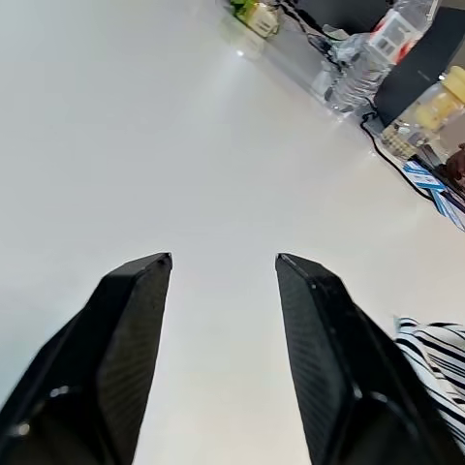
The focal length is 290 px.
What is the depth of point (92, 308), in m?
0.064
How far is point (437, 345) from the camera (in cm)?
23.0
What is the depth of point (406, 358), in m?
0.060
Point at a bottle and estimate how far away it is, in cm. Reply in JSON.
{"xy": [455, 94], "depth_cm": 50.1}
